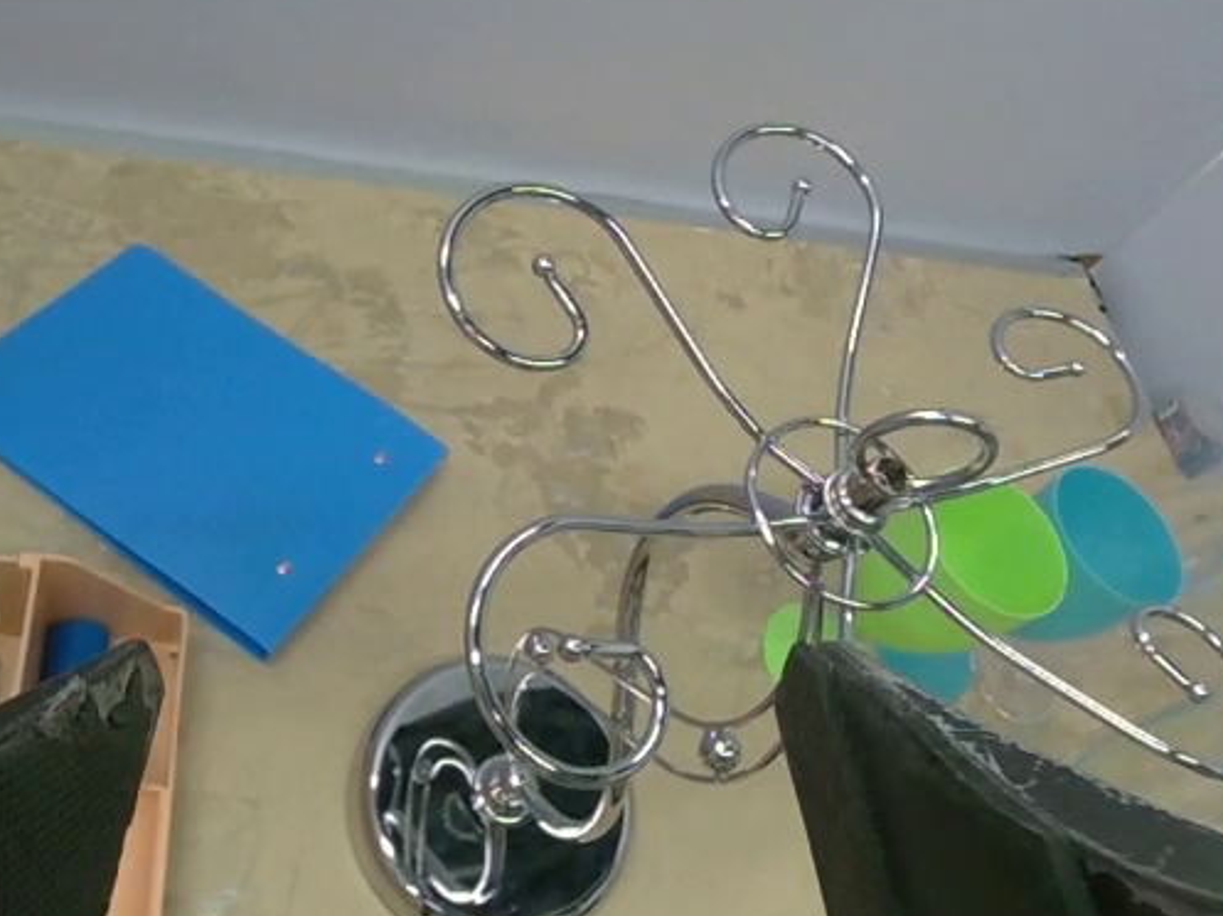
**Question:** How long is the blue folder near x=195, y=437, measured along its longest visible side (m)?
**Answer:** Somewhere around 0.226 m.

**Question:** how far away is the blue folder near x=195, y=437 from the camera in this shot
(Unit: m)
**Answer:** Looks like 0.569 m.

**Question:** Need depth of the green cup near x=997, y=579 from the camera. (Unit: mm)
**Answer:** Depth: 523 mm.

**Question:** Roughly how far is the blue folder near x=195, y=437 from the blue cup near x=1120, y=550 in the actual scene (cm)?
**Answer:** Best guess: 51.3 cm.

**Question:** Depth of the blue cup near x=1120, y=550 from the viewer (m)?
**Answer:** The blue cup near x=1120, y=550 sits about 0.585 m away.

